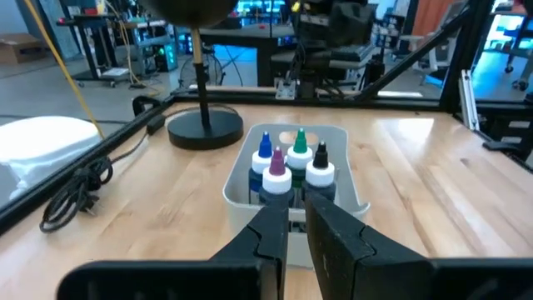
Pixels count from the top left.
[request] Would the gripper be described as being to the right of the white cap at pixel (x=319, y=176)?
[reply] Nope.
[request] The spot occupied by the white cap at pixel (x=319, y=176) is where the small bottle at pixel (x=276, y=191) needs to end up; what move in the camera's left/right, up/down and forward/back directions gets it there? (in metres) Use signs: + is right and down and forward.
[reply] +0.041, -0.013, +0.007
